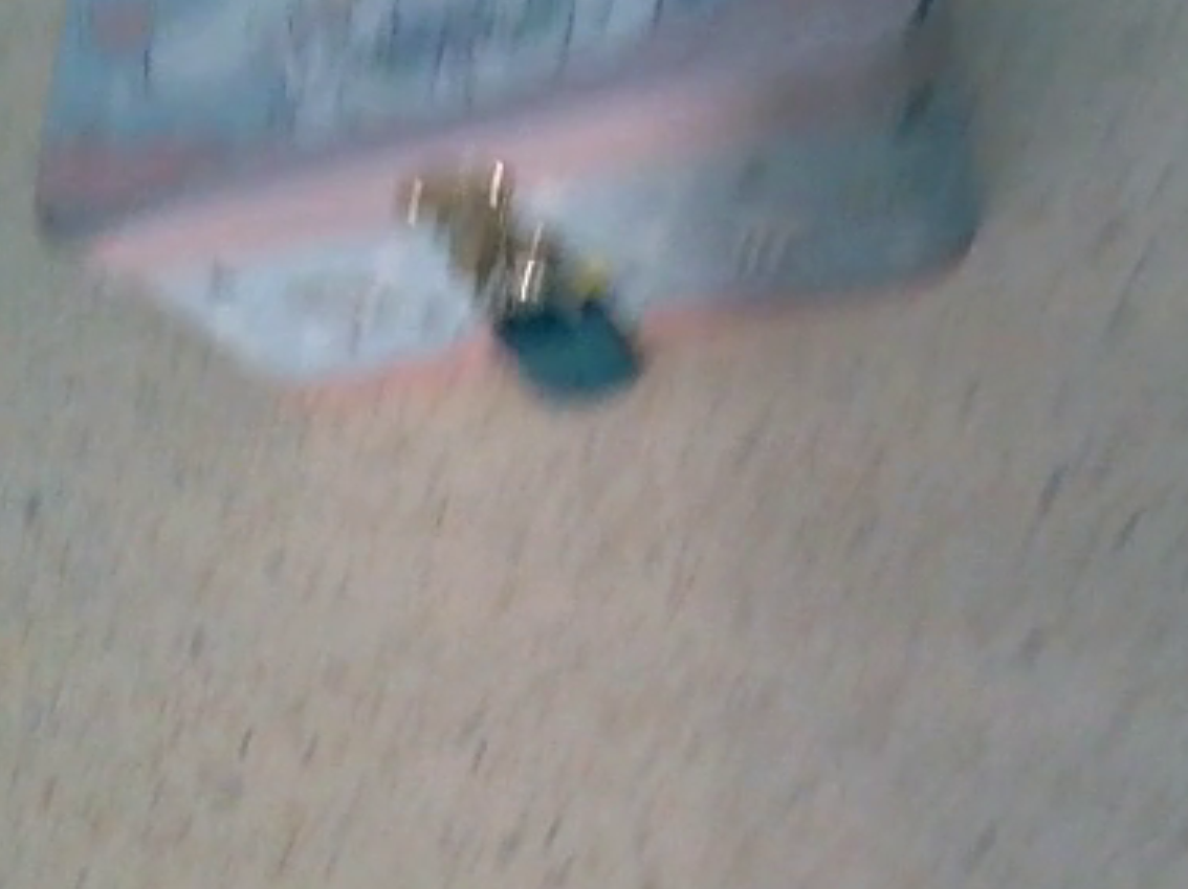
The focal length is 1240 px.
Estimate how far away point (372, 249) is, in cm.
23.5
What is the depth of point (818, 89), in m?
0.192
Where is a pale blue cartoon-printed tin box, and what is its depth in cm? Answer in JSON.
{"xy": [693, 48], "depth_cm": 19.3}
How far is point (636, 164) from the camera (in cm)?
20.9
